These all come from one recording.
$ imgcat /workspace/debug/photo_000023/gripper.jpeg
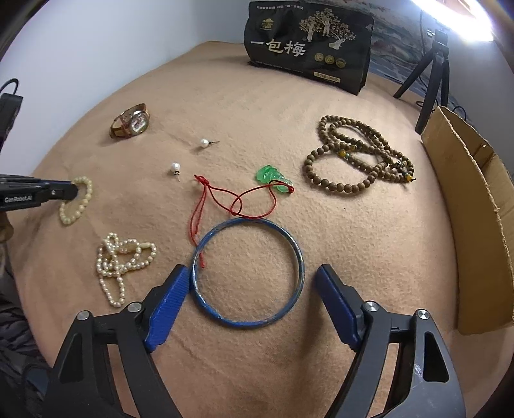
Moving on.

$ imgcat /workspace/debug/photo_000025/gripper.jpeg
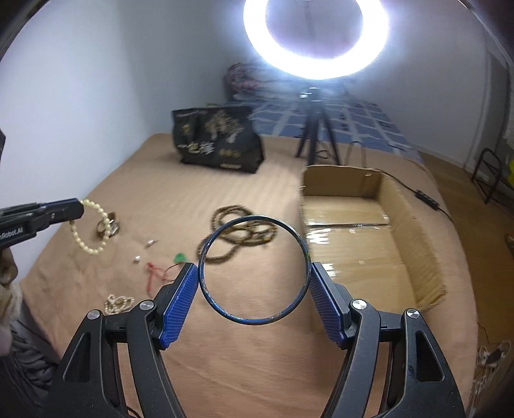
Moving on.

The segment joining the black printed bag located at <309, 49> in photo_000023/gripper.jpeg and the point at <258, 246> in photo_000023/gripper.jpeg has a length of 33.3 centimetres.
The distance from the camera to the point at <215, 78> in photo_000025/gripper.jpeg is 94.5 centimetres.
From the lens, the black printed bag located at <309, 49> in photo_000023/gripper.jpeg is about 23.8 centimetres away.
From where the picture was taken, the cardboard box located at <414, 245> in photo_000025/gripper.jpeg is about 21.5 centimetres away.
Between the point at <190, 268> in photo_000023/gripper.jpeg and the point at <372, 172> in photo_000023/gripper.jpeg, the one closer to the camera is the point at <190, 268> in photo_000023/gripper.jpeg.
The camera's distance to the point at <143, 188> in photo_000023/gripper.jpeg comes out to 15.8 centimetres.
